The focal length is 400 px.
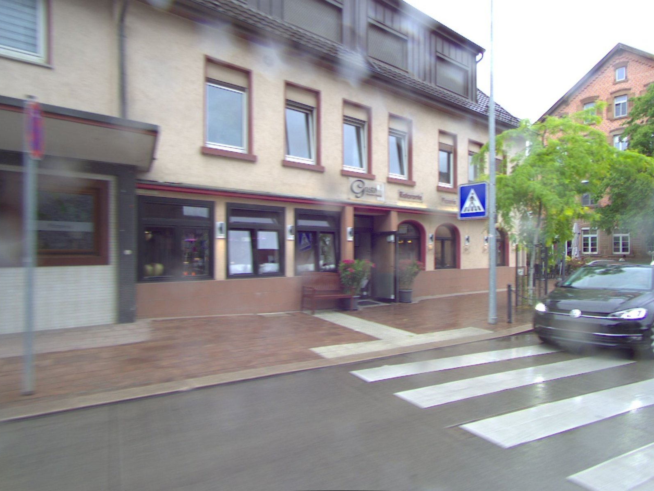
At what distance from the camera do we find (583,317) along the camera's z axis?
6.08 meters

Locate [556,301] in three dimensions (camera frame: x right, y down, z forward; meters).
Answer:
(3.68, 0.87, 6.30)

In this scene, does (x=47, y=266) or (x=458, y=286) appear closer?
(x=47, y=266)

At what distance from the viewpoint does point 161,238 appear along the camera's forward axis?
14.9 m

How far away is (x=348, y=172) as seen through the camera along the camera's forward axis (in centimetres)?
1139

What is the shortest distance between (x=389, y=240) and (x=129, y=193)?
721cm

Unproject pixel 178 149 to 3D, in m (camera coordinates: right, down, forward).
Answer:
(-3.09, -1.93, 8.56)

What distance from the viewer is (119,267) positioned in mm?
7463

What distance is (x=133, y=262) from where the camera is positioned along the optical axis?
7955 mm

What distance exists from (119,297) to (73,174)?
7.14 feet

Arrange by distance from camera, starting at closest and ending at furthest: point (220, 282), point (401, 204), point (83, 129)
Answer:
1. point (83, 129)
2. point (220, 282)
3. point (401, 204)

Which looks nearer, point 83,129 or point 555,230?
point 83,129

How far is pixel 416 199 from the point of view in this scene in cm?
1328

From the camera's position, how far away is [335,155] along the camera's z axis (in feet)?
36.7

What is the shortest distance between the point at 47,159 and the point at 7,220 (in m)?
1.10

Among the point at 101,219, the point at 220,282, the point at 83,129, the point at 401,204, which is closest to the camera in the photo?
the point at 83,129

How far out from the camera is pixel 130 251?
7618 millimetres

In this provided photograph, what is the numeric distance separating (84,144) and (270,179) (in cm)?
404

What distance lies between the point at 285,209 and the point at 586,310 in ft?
22.0

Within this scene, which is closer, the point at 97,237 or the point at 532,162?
the point at 97,237

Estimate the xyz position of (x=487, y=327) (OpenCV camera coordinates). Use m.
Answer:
(3.23, 1.59, 7.97)

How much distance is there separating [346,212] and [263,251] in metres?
4.74

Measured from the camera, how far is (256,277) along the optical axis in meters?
9.41
